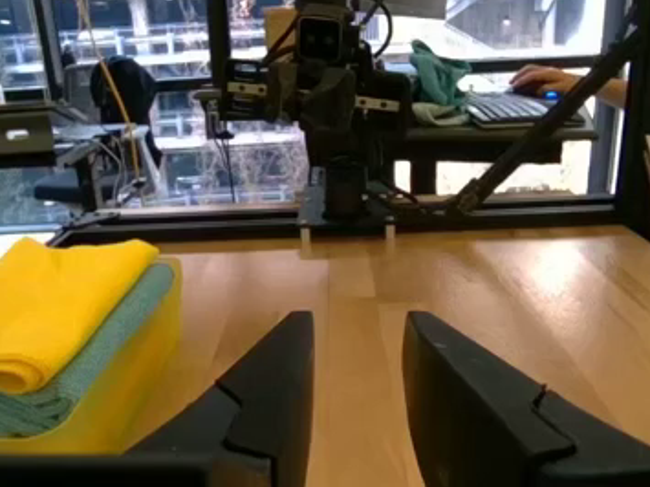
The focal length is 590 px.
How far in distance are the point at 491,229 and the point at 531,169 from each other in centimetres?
23.8

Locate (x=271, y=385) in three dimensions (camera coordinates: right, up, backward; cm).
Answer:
(-0.7, -1.7, -7.3)

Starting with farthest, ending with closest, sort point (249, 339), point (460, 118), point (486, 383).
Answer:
point (460, 118) > point (249, 339) > point (486, 383)

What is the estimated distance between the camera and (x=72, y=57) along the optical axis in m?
3.269

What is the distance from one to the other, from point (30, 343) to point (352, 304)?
0.315m

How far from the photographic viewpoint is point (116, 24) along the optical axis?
3190 millimetres

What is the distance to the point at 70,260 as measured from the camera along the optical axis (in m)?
0.408

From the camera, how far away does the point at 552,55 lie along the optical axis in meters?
3.288

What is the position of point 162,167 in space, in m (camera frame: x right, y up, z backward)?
(-0.940, 0.437, -3.374)

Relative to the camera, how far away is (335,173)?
29.52 inches

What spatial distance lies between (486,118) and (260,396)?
1055mm

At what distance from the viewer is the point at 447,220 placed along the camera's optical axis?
0.764 metres

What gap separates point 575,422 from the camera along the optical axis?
6.6cm

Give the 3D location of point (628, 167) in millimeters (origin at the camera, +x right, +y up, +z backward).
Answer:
(371, 93, -733)

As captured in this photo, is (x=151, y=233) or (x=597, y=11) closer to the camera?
(x=151, y=233)

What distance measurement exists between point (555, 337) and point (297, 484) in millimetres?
463

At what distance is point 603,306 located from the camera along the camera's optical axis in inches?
21.50

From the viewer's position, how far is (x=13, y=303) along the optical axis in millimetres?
349

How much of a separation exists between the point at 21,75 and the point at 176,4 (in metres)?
0.988

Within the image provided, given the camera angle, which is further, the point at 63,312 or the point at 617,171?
the point at 617,171

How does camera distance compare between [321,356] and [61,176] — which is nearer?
[321,356]

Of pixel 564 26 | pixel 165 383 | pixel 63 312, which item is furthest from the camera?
pixel 564 26

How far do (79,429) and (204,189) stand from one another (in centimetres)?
317.2
